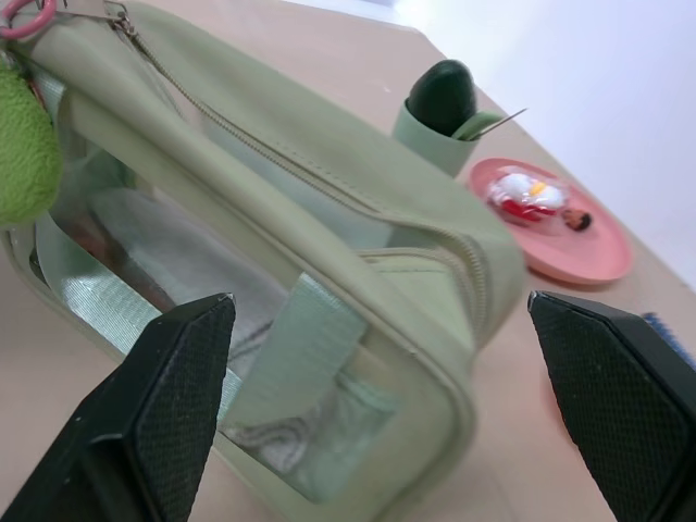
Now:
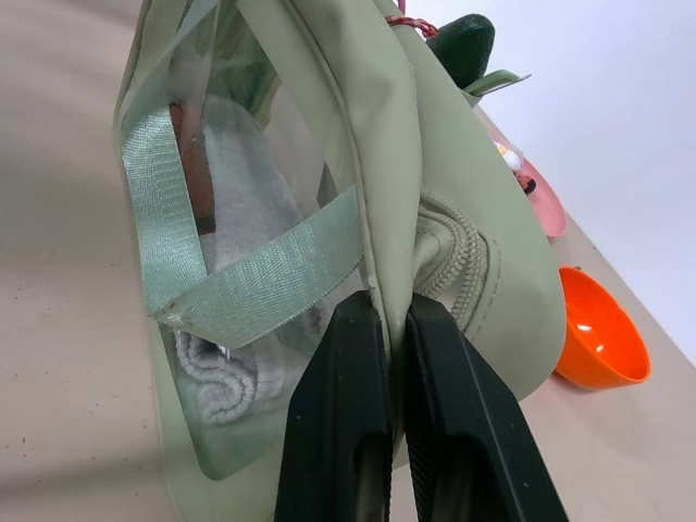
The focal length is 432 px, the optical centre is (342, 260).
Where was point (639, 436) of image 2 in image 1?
out of view
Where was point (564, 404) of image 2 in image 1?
hidden
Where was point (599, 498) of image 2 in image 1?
out of view
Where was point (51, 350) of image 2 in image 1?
out of view
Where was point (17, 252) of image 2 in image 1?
out of view
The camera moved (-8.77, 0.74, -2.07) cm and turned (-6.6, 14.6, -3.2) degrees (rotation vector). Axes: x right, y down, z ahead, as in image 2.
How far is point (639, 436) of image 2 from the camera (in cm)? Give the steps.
Same point in image 1: out of view, so can't triangulate
Depth ≈ 36.0 cm
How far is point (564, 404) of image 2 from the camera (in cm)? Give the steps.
Same point in image 1: hidden, so can't triangulate
Depth ≈ 33.9 cm
